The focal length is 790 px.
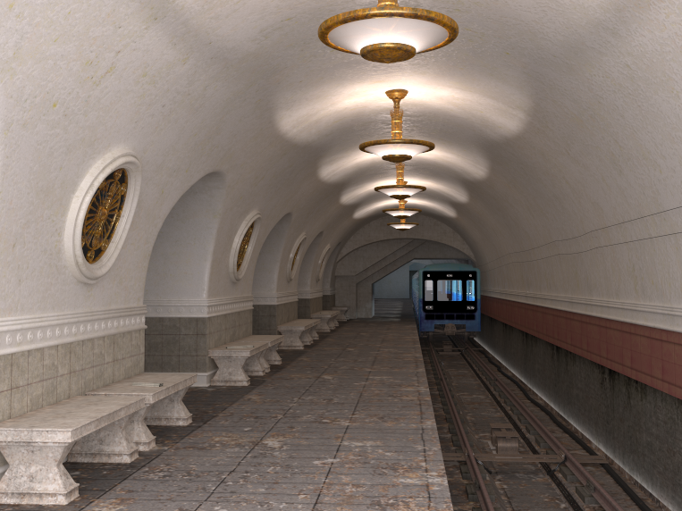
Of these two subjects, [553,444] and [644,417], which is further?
[553,444]

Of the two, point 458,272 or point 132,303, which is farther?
point 458,272

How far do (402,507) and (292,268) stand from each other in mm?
14192

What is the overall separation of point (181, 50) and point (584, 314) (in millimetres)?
8099

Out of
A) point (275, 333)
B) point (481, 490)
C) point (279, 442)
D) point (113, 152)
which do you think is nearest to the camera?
point (113, 152)

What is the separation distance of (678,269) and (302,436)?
4.07 metres

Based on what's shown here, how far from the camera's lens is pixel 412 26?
5320 millimetres

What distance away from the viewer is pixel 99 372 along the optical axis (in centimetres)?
737

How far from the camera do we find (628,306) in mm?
9764

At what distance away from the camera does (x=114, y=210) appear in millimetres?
7501

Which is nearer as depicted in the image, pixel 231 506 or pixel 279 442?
pixel 231 506

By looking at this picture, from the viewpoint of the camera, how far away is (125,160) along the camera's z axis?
6.78m

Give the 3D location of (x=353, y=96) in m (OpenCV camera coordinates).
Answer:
(0.17, -2.11, 10.51)

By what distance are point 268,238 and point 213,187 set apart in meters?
6.48

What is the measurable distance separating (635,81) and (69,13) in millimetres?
4545

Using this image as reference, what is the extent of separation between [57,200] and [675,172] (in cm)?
535

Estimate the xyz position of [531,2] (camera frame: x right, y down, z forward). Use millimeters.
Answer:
(1572, -2093, 6488)

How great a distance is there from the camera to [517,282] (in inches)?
775

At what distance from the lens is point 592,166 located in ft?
30.9

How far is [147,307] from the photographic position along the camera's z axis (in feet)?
37.3

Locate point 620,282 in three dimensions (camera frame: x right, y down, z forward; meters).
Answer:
(3.57, 0.35, 10.12)

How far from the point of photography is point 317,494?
18.3 feet

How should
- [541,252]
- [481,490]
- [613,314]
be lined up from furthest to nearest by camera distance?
[541,252], [613,314], [481,490]
